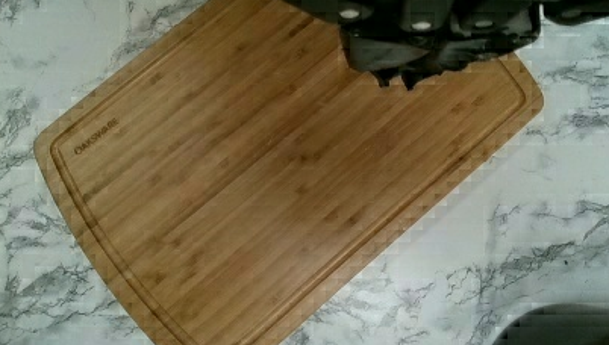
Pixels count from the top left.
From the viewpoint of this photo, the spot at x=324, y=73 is 44.4 cm away.
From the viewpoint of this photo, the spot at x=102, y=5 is 49.4 cm away.
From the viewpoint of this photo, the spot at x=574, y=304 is 40.6 cm away.
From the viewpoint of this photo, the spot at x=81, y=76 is 47.8 cm away.
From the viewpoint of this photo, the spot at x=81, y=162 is 45.2 cm away.
